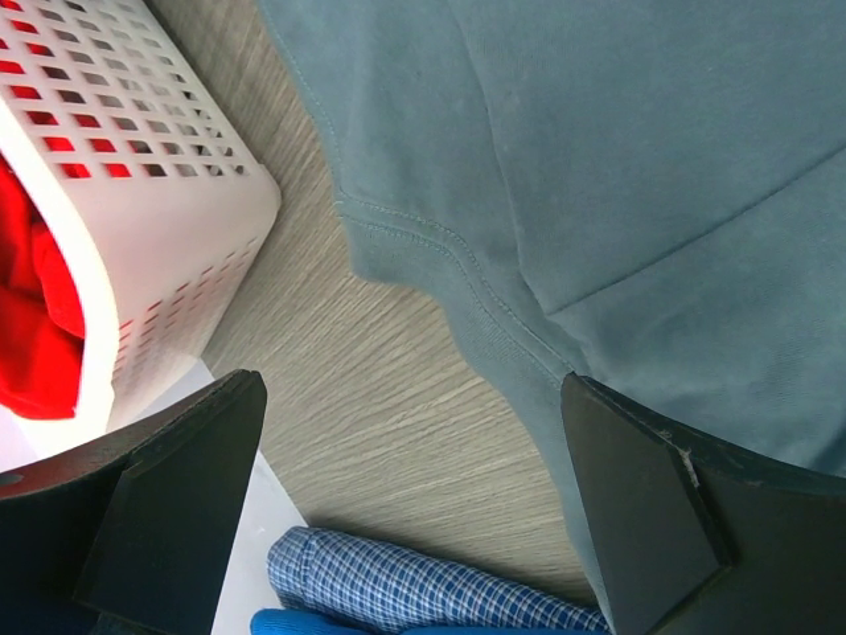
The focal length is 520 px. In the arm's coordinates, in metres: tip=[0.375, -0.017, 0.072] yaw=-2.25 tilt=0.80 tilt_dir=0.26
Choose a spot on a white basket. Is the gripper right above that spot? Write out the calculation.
White basket: pixel (163, 224)
Spot straight below the gripper: (518, 316)
Offset right in the image ≈ -0.101 m
Offset up in the image ≈ 0.033 m
Image right, in the arm's axes = (cos(yaw), sin(yaw)) = (cos(-2.25), sin(-2.25)) = (-0.628, -0.778)
Image up, in the arm's axes = (-sin(yaw), cos(yaw)) = (0.778, -0.628)
Move = offset right * image right + offset up * image up = -0.101 * (-0.628, -0.778) + 0.033 * (0.778, -0.628) = (0.089, 0.058) m
New position = tip + move = (0.375, -0.017) + (0.089, 0.058) = (0.464, 0.041) m
Distance to move = sqrt(0.089^2 + 0.058^2) = 0.106 m
Lined up (within 0.02 m)? 0.106 >= 0.02, so no
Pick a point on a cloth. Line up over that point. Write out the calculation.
Cloth: pixel (386, 589)
Spot straight below the gripper: (518, 316)
Offset right in the image ≈ -0.048 m
Offset up in the image ≈ -0.162 m
Image right, in the arm's axes = (cos(yaw), sin(yaw)) = (cos(-2.25), sin(-2.25)) = (-0.628, -0.778)
Image up, in the arm's axes = (-sin(yaw), cos(yaw)) = (0.778, -0.628)
Move = offset right * image right + offset up * image up = -0.048 * (-0.628, -0.778) + (-0.162) * (0.778, -0.628) = (-0.096, 0.139) m
New position = tip + move = (0.375, -0.017) + (-0.096, 0.139) = (0.279, 0.122) m
Distance to move = sqrt((-0.096)^2 + 0.139^2) = 0.169 m
Lined up before moving (within 0.02 m)? 0.169 >= 0.02, so no
